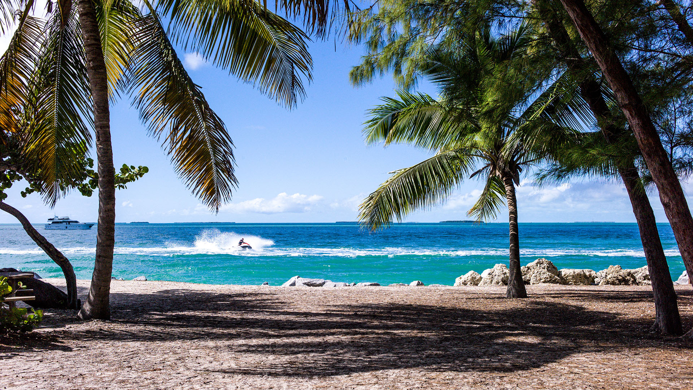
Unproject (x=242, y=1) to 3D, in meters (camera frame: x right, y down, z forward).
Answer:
(-1.27, -2.36, 4.94)

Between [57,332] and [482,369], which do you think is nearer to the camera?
[482,369]

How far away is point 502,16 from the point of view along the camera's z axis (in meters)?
5.23

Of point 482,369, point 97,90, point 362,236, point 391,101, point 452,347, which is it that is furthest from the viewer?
point 362,236

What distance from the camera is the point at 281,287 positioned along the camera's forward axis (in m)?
10.7

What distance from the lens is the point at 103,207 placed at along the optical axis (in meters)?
5.41

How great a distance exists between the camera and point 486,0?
4.95m

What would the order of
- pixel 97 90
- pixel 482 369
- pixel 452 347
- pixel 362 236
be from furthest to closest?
pixel 362 236 > pixel 97 90 > pixel 452 347 > pixel 482 369

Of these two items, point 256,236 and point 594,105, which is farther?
point 256,236

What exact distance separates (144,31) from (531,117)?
6.25 metres

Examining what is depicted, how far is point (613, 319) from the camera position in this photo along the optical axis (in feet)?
19.8

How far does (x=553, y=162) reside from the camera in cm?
692

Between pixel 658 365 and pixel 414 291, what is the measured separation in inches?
248

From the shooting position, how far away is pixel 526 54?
5152 mm

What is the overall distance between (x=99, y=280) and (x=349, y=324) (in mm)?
3478

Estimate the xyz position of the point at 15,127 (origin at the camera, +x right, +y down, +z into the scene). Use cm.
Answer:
(-526, -107, 643)

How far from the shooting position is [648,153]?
3.84 metres

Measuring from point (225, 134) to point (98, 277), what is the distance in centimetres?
274

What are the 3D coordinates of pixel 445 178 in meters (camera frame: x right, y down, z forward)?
(2.12, -0.34, 8.66)

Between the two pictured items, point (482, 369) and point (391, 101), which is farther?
point (391, 101)

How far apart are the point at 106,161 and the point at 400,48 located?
4.72 meters

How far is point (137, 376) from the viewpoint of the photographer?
3.35 meters

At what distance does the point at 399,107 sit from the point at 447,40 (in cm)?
369
